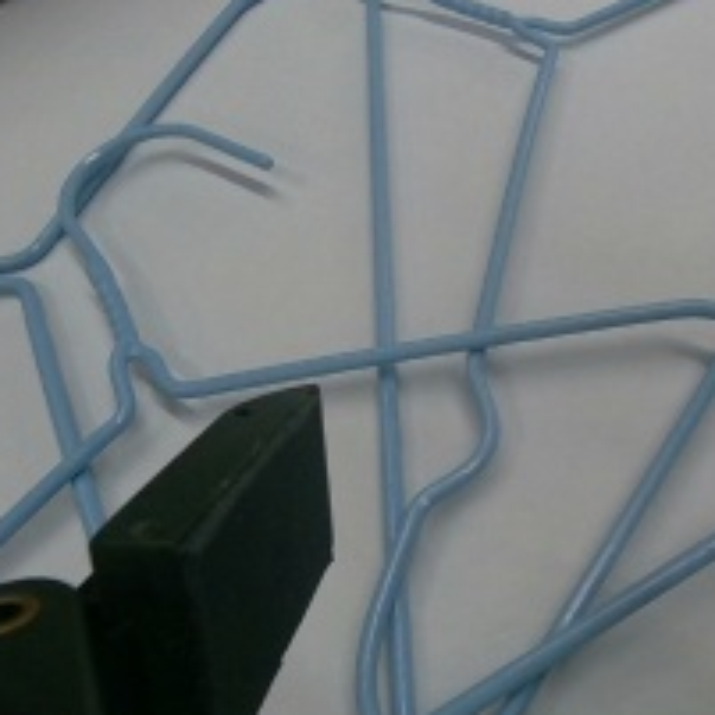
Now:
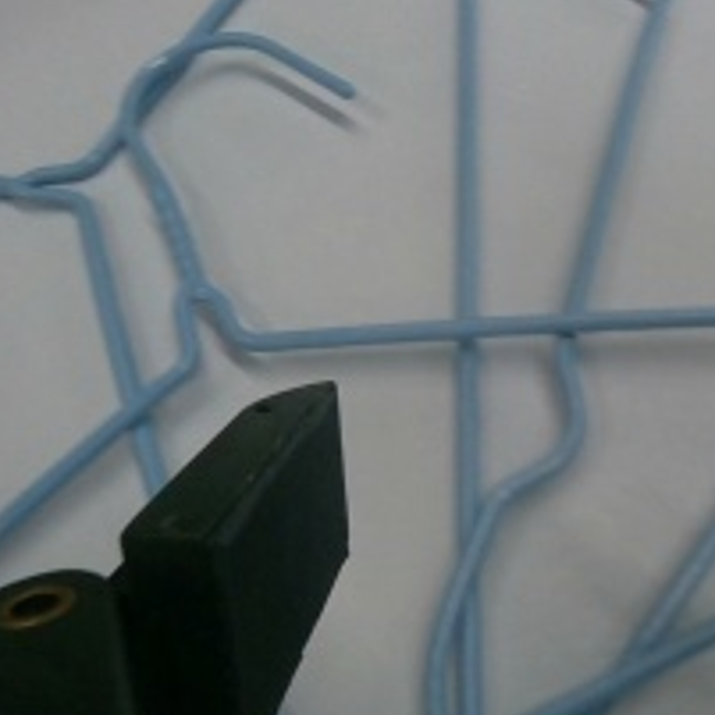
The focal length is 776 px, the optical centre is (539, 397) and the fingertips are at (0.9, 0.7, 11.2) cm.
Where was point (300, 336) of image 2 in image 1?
[228, 379]
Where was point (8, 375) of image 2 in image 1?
out of view
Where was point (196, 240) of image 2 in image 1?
[131, 307]
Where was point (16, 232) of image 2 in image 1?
out of view
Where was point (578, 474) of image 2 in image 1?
[494, 478]
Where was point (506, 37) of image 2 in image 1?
[413, 103]
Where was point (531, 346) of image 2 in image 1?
[446, 367]
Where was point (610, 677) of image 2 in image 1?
[534, 654]
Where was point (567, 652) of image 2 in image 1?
[493, 641]
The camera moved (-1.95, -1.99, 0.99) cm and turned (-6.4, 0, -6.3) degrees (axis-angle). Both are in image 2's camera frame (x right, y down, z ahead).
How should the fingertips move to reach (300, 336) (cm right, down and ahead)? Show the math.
In image 1: (228, 379)
Lens distortion: small
With the camera's turn undone = (228, 379) rotated by (6.4, 0, 6.3) degrees = (233, 257)
Disparity in y = 257 − 336 = -79 px
Pixels from centre = 257 − 397 = -140 px
Depth = (focal length × move down − pixels from centre × move ahead) ÷ disparity = (776 × (-1.99) − (-140) × 0.99) ÷ (-79) = (-1544.24 − (-138.6)) ÷ (-79) = -1405.64 ÷ (-79) = 17.8 cm
Right of the camera = (x − centre x) × depth ÷ focal length = (300 − 539) × 17.8 ÷ 776 = -5.5 cm
Down from the camera = (y − centre y) × depth ÷ focal length = (336 − 397) × 17.8 ÷ 776 = -1.4 cm
From the fingertips = (right, down, depth) − fingertips = (-5.5, -1.4, 17.8) − (0.9, 0.7, 11.2) = (-6.4, -2.1, 6.6) cm
Between the fingers? no
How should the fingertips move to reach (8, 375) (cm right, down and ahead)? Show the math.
In image 1: out of view, so can't triangulate
Estimated depth ≈ 18.1 cm
Right of the camera = (x − centre x) × depth ÷ focal length = (8 − 539) × 18.1 ÷ 776 = -12.4 cm
Down from the camera = (y − centre y) × depth ÷ focal length = (375 − 397) × 18.1 ÷ 776 = -0.5 cm
From the fingertips = (right, down, depth) − fingertips = (-12.4, -0.5, 18.1) − (0.9, 0.7, 11.2) = (-13.3, -1.2, 6.9) cm
Between the fingers? no
